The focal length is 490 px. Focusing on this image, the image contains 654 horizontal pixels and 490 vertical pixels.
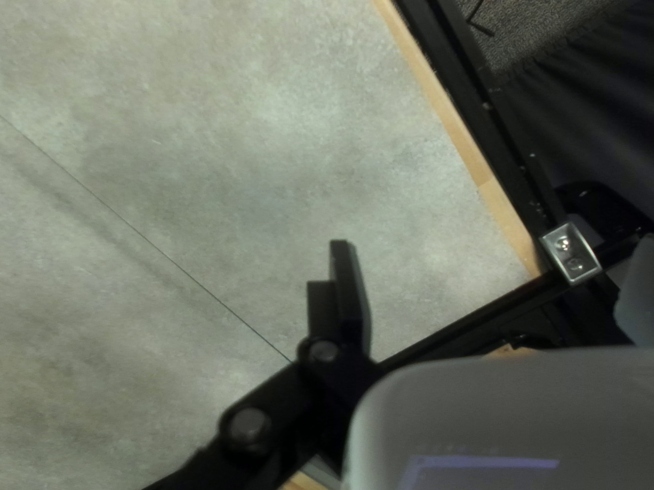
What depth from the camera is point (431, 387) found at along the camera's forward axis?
78 mm

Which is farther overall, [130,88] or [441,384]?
[130,88]

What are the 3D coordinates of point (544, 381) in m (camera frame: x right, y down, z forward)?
(0.034, 0.022, 0.078)

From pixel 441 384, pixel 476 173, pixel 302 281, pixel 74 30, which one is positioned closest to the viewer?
pixel 441 384

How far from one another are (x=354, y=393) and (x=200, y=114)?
0.178 metres

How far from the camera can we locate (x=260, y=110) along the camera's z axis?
0.765ft

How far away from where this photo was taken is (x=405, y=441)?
0.230 ft

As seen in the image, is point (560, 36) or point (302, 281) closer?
point (302, 281)

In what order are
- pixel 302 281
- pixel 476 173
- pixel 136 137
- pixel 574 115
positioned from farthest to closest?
pixel 574 115 > pixel 302 281 > pixel 476 173 > pixel 136 137

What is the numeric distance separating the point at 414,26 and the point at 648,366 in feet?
0.599

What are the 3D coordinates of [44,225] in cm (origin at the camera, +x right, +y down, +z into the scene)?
(-15.2, -1.0, 25.9)

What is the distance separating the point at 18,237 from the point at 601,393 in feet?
0.927

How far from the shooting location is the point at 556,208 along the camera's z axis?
278 mm

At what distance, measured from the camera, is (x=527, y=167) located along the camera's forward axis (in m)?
0.264

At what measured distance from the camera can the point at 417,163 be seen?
25.5cm

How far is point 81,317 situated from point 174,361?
6.5 cm

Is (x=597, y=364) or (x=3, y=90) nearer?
(x=597, y=364)

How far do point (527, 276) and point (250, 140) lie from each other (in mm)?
186

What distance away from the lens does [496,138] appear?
0.255 metres

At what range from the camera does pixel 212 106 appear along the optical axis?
0.231 meters

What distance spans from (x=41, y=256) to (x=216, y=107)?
13.5 cm

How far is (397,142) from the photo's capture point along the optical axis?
0.813 ft

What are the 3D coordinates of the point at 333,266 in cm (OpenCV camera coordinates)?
(0.2, 0.6, 13.2)
